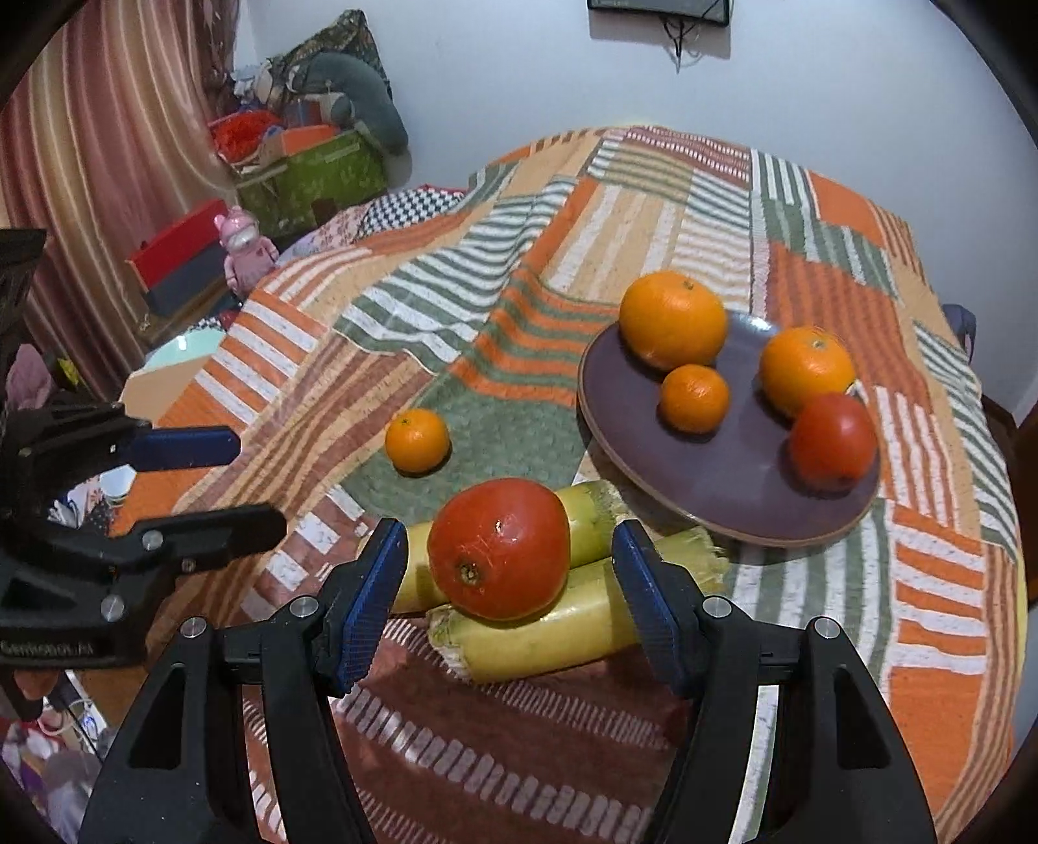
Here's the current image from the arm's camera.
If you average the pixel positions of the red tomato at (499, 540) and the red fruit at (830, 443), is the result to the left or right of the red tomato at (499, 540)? Right
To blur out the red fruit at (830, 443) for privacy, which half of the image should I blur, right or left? Right
